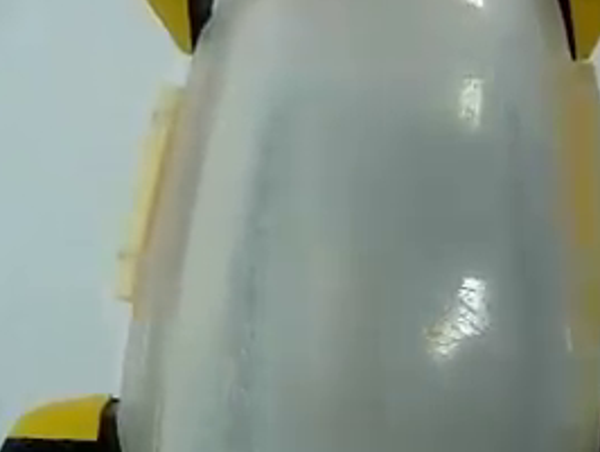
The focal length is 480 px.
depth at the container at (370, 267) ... 105 mm
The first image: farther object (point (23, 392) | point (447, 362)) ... Point (23, 392)
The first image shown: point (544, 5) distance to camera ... 119 mm
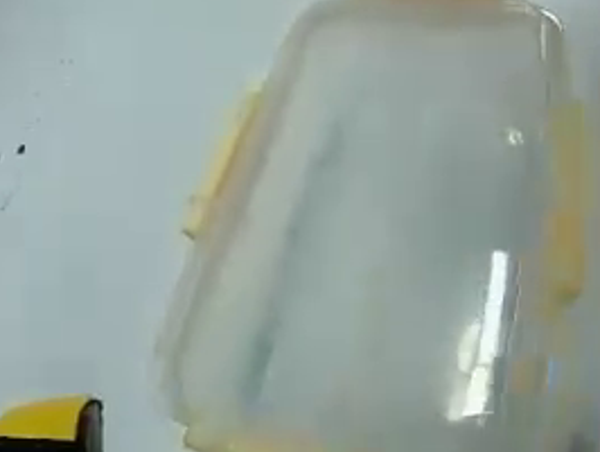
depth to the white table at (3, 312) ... 269 mm
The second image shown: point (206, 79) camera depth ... 299 mm
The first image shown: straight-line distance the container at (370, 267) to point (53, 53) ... 303 mm
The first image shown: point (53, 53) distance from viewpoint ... 296 mm
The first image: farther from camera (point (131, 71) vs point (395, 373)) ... Point (131, 71)
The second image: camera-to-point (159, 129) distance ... 291 mm
